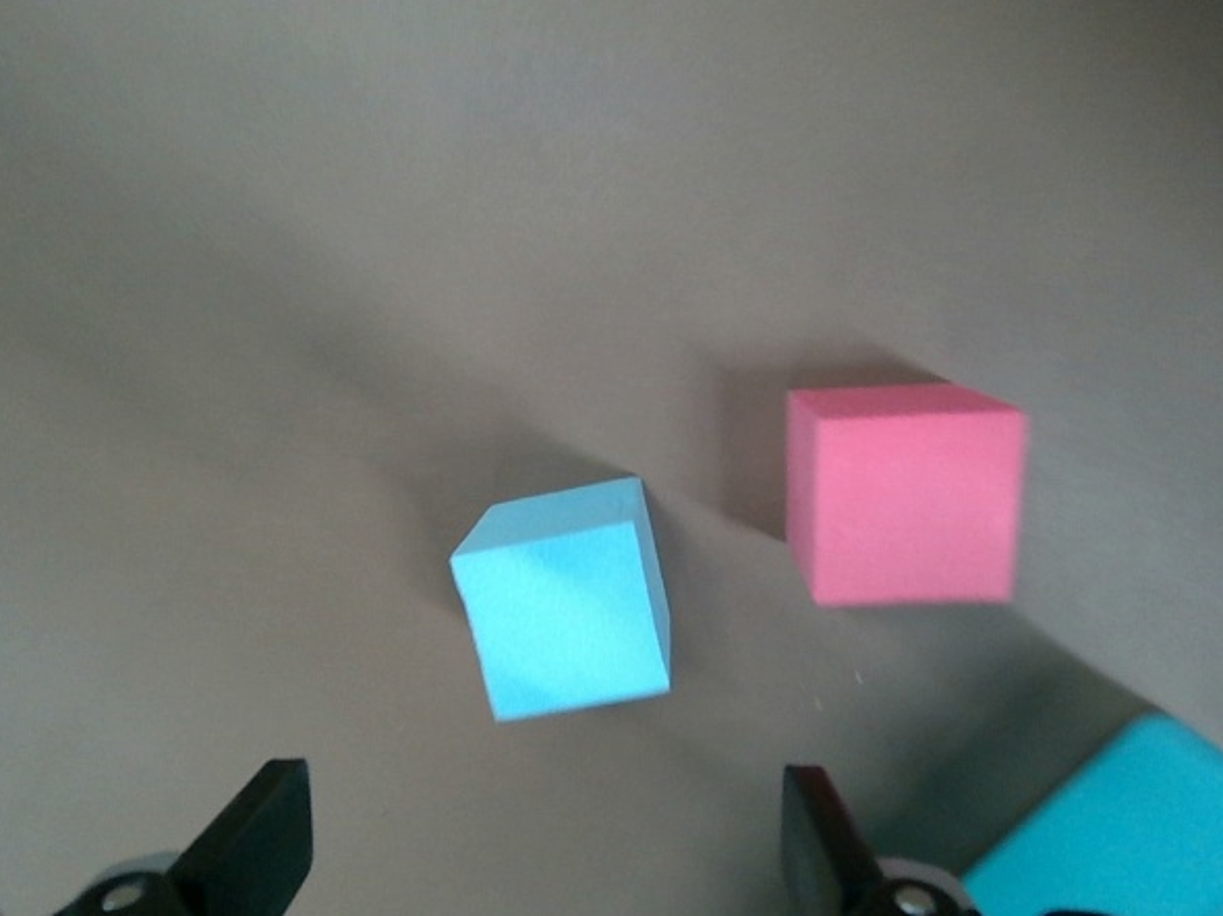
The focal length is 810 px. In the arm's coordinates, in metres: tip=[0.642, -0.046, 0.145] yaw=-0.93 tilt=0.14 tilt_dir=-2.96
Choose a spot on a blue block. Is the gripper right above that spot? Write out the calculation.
Blue block: at (564, 595)
Going straight down, the gripper lands at: (586, 612)
Error right in the picture ≈ -0.007 m
Error up in the picture ≈ 0.006 m
Picture right, in the arm's axes = (cos(yaw), sin(yaw)) = (cos(-0.93), sin(-0.93)) = (0.598, -0.802)
Picture up, in the arm's axes = (-sin(yaw), cos(yaw)) = (0.802, 0.598)
Move = error right × picture right + error up × picture up = -0.007 × (0.598, -0.802) + 0.006 × (0.802, 0.598) = (0.001, 0.009) m
New position = tip + move = (0.642, -0.046) + (0.001, 0.009) = (0.643, -0.037) m
Distance to move = √(0.001² + 0.009²) = 0.009 m
Lined up (within 0.02 m)? 0.009 < 0.02, so yes
